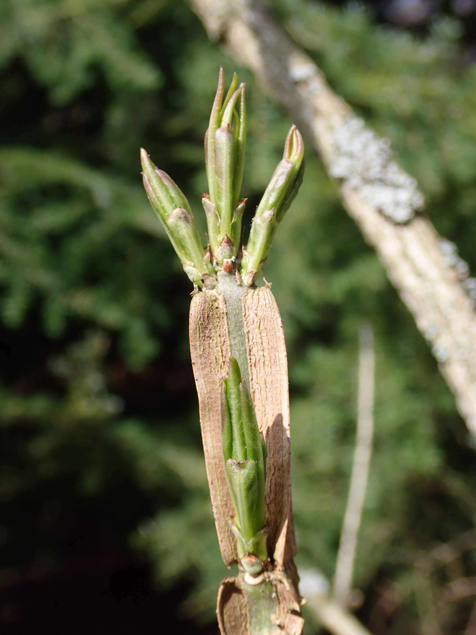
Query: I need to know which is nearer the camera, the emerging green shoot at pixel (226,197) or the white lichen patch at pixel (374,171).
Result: The emerging green shoot.
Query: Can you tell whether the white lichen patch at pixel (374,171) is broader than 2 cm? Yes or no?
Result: No.
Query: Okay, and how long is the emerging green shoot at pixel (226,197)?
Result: 2.4 cm.
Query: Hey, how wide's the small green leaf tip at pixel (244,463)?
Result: 0.4 cm.
